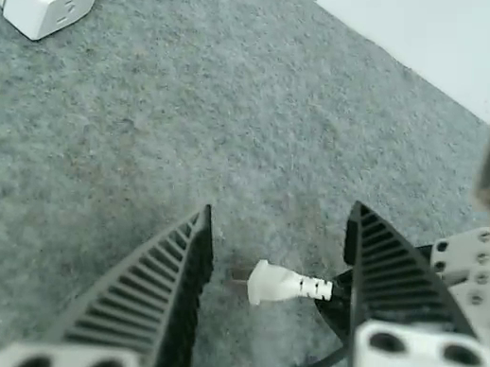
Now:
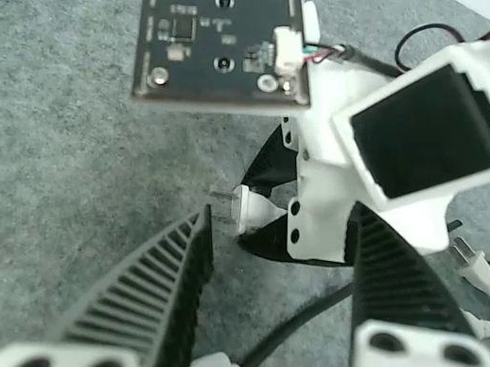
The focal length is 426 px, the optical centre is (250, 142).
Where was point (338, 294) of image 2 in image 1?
[316, 364]
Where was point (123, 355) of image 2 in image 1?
on the gripper
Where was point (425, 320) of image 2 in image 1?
on the gripper
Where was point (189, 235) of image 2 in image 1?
on the gripper
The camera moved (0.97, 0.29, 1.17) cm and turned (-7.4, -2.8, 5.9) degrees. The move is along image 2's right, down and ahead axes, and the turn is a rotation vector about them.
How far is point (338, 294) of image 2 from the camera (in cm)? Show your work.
In image 1: (316, 364)
Lens distortion: small
Corrected for the turn = (316, 364) rotated by (7.4, 2.8, -5.9) degrees = (352, 291)
Disparity in x = 352 - 338 = 14 px
Pixels from centre = 352 - 250 = 102 px
Depth = (focal length · move right - pixels from centre · move ahead) / disparity = (426 · 0.97 - 102 · 1.17) / 14 = (413.22 - 119.34) / 14 = 293.88 / 14 = 21.0 cm
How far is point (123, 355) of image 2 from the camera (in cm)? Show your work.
In image 1: it moves with the camera, so can't triangulate
Depth ≈ 7.3 cm
